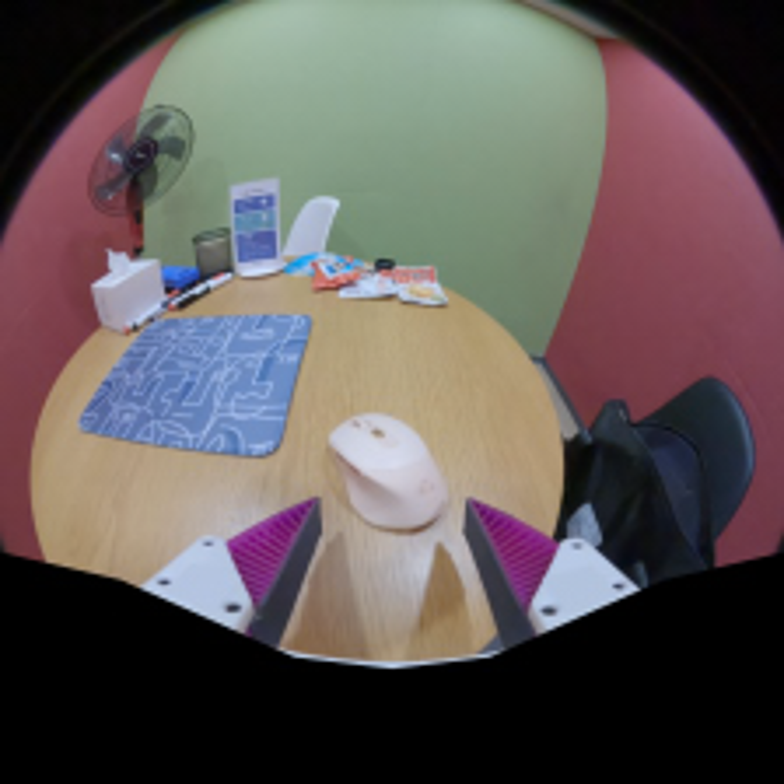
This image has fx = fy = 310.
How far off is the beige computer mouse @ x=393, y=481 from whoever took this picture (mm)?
Looks like 204 millimeters.
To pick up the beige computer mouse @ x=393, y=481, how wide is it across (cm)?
That'd be about 6.2 centimeters.
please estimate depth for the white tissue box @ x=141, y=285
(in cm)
It's 37.2 centimeters away.
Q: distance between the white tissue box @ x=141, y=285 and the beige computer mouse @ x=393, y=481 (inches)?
Best guess: 21.1 inches.
